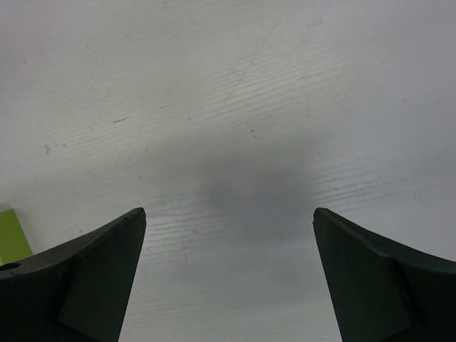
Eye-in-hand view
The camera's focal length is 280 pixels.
Q1. Is the green block located at (15, 249) less than 30 centimetres away from the gripper tips or not? Yes or no?
A1. Yes

